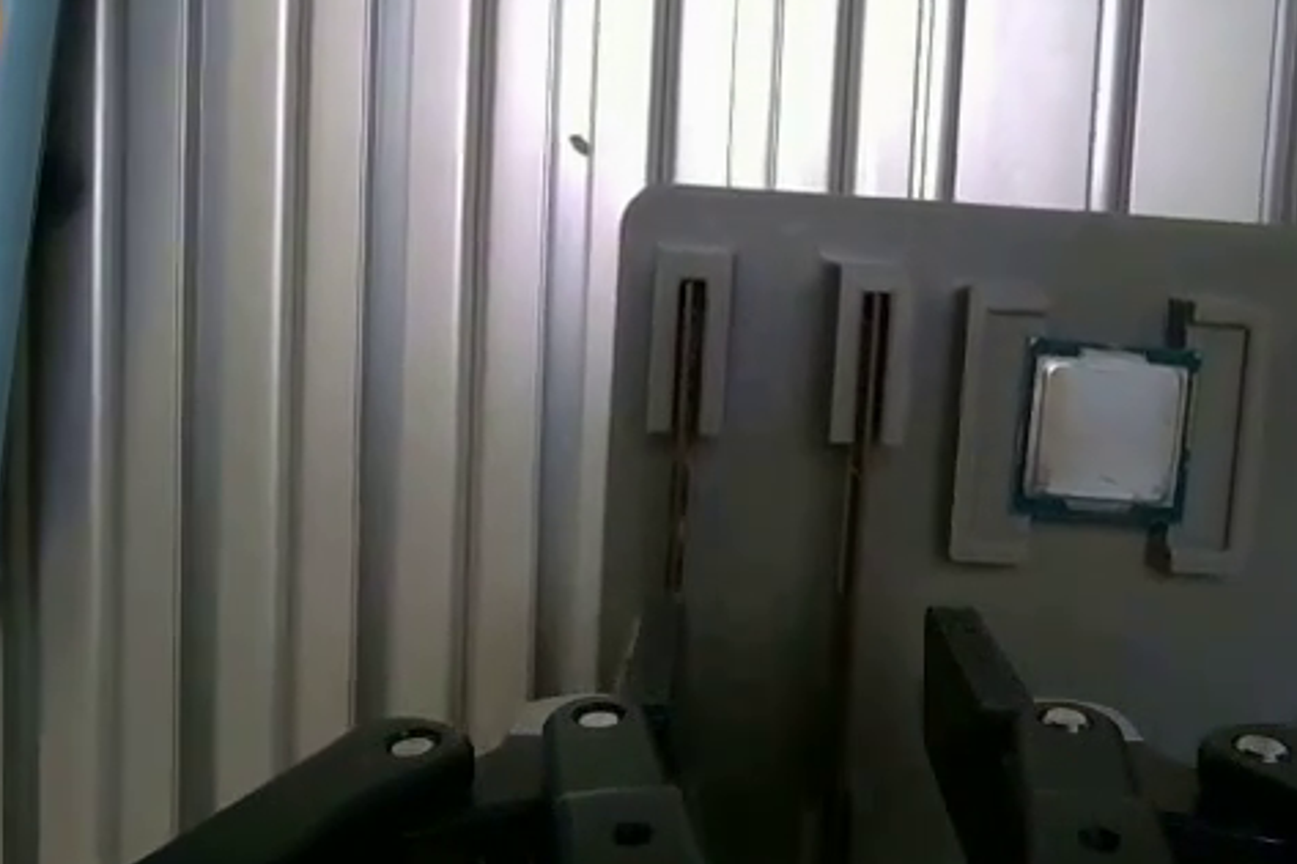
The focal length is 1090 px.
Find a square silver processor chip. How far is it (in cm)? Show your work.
Pixel: (1106, 423)
Edges: (1098, 514), (1113, 350)
Span in pixels = sqrt((1113 - 1098)^2 + (514 - 350)^2) = 165 px
Physical span: about 3.4 cm
Depth = focal length * physical span / span in pixels = 1090 * 3.4 / 165 = 22.5 cm
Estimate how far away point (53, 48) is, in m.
0.21
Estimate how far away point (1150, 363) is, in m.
0.22
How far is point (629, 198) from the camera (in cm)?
23.6
